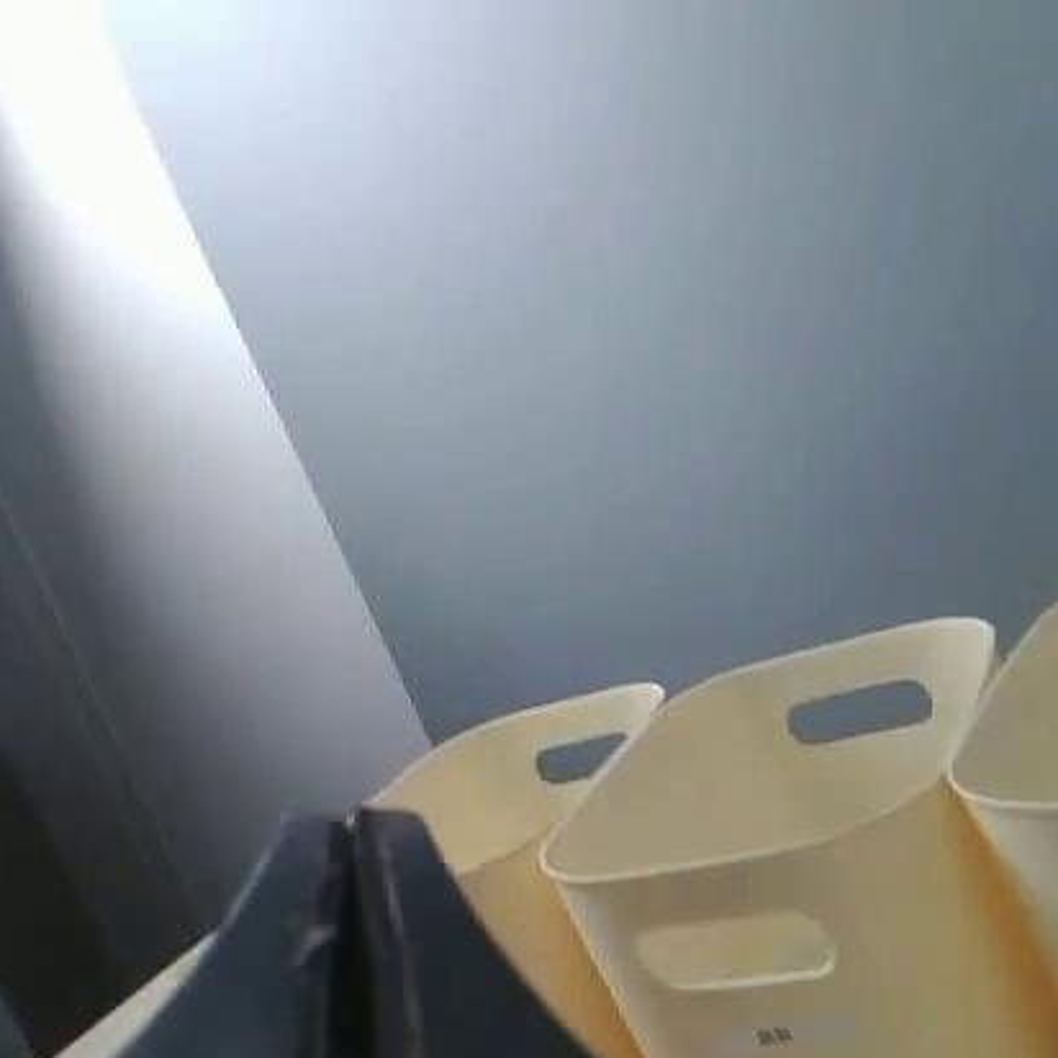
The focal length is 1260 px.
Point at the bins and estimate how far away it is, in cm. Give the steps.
Location: (774, 874)
Endpoints: (595, 962), (1004, 886)
Span in pixels = √((1004 − 595)² + (962 − 886)²) = 416 px
True span ≈ 16.2 cm
Depth = focal length × true span ÷ span in pixels = 1260 × 16.2 ÷ 416 = 49.1 cm
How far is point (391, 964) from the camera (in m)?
0.09
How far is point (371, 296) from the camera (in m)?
1.24
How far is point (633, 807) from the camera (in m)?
0.62
